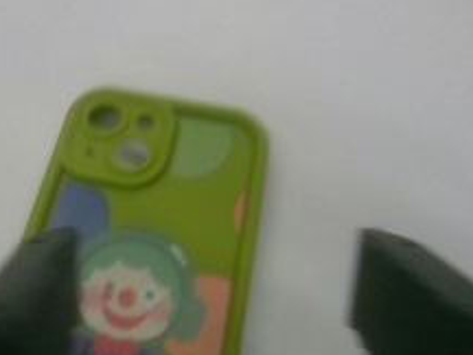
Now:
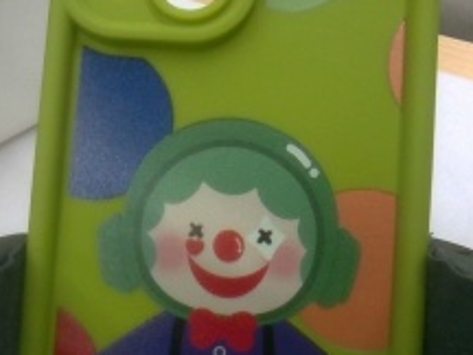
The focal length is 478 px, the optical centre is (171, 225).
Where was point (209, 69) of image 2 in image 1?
moved
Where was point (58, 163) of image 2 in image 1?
moved
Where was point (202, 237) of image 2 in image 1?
moved
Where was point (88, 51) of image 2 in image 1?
moved
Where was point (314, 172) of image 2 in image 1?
moved
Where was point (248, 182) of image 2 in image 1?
moved
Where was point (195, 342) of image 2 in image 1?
moved
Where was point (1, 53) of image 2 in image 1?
out of view
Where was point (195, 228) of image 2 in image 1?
moved
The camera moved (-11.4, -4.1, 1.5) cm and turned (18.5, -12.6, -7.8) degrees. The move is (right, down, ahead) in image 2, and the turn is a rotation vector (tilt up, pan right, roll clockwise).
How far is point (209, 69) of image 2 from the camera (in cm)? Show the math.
Match in image 1: it moved, so can't triangulate
Estimated depth ≈ 8.2 cm
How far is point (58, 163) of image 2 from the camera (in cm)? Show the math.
Match in image 1: it moved, so can't triangulate
Estimated depth ≈ 8.4 cm
